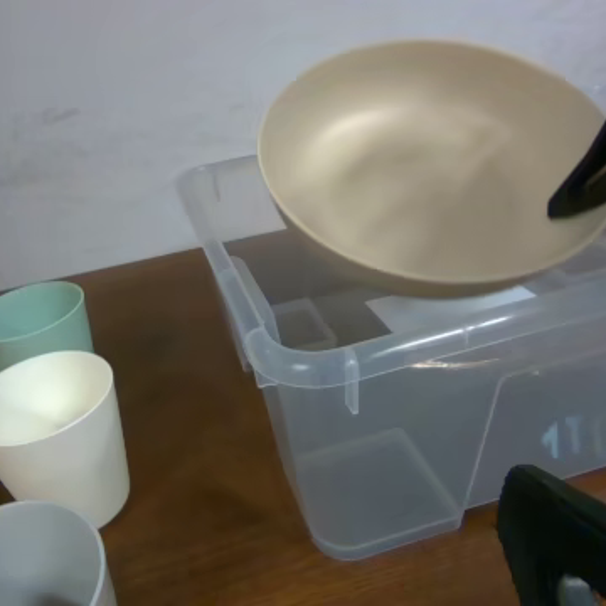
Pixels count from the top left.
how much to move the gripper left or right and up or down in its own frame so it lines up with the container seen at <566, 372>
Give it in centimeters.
right by 13.7 cm and down by 5.5 cm
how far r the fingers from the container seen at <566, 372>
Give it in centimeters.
around 19.3 cm
